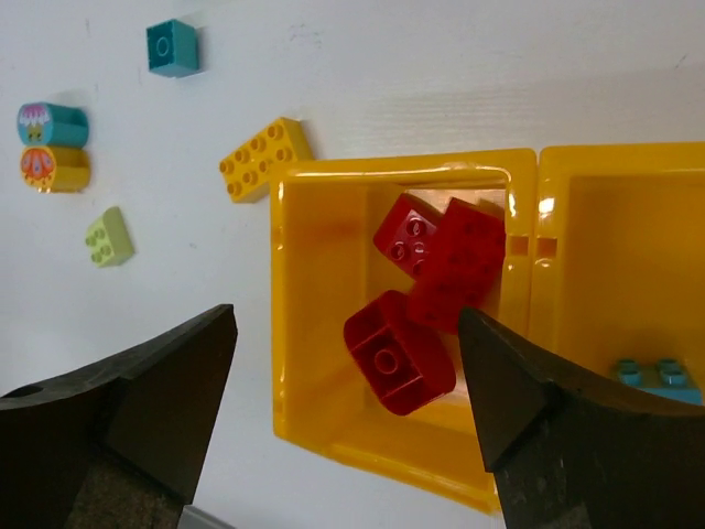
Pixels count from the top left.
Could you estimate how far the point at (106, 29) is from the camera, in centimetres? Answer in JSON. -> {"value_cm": 38}
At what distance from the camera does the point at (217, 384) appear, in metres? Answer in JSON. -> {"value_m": 0.13}
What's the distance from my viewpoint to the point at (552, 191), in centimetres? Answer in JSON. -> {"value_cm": 15}
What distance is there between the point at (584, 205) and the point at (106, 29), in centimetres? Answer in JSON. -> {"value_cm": 41}
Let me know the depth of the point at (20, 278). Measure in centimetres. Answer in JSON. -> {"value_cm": 50}
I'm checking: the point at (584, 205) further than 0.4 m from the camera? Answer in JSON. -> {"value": false}
